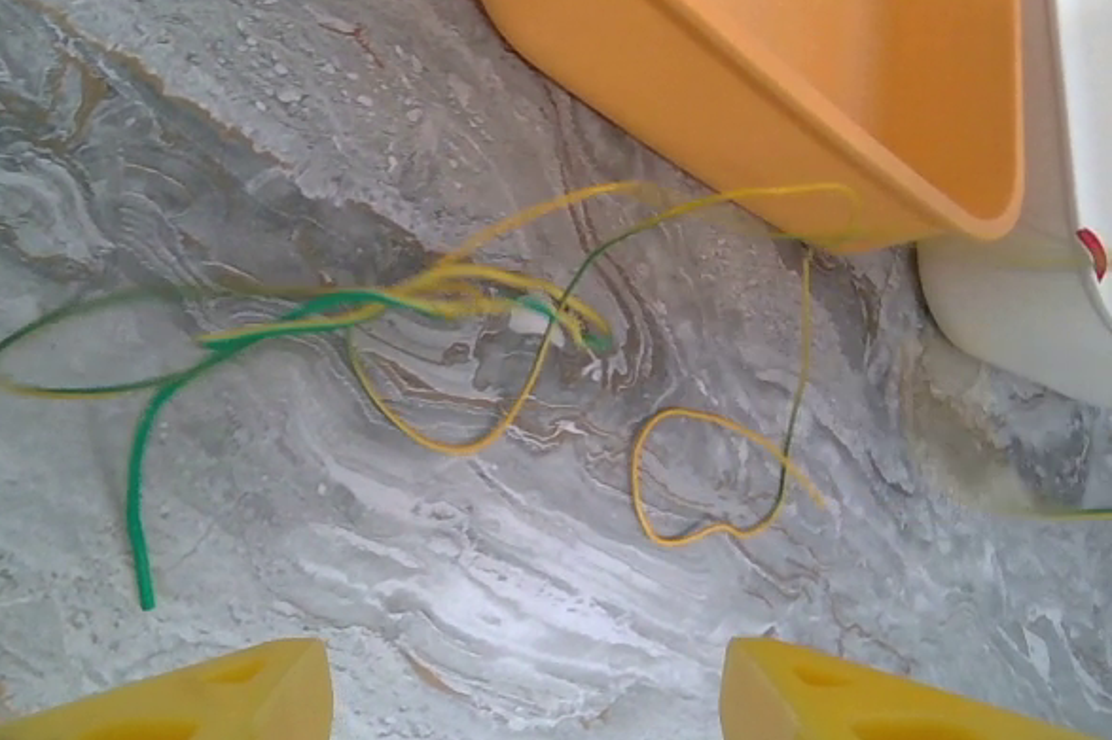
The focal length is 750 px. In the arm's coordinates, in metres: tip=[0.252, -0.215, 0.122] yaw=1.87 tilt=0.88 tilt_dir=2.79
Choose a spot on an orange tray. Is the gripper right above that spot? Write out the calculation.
Orange tray: pixel (857, 67)
Where the gripper would land: (262, 624)
Gap right in the image ~ 0.262 m
Gap up in the image ~ 0.251 m
Image right, in the arm's axes = (cos(yaw), sin(yaw)) = (cos(1.87), sin(1.87)) = (-0.295, 0.956)
Image up, in the arm's axes = (-sin(yaw), cos(yaw)) = (-0.956, -0.295)
Move = gap right * image right + gap up * image up = 0.262 * (-0.295, 0.956) + 0.251 * (-0.956, -0.295) = (-0.317, 0.176) m
Goal = tip + move = (0.252, -0.215) + (-0.317, 0.176) = (-0.065, -0.039) m
Distance to move = sqrt((-0.317)**2 + 0.176**2) = 0.363 m
Lined up (within 0.02 m)? 0.363 >= 0.02, so no
